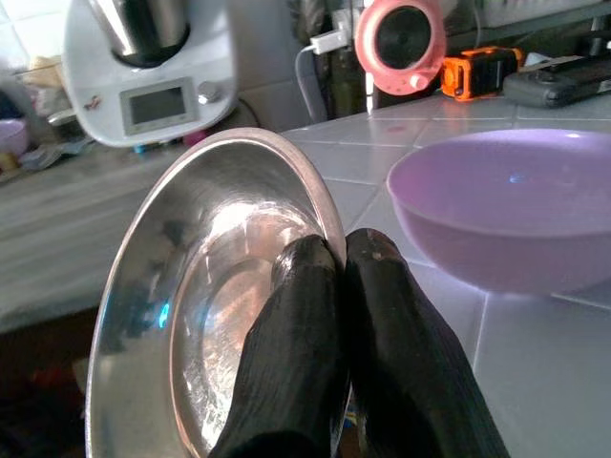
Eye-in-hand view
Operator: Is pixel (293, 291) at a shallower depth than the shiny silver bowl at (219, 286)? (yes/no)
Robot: yes
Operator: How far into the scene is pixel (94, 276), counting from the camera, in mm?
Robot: Relative to the camera, pixel (94, 276) sits at a depth of 335mm.
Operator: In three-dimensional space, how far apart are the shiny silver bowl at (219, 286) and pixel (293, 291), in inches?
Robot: Between the shiny silver bowl at (219, 286) and pixel (293, 291), the distance is 5in.
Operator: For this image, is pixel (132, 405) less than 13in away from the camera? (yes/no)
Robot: yes
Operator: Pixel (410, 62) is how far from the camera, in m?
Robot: Pixel (410, 62) has a depth from the camera of 0.59m.
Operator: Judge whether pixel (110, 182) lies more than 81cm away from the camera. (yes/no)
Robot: no
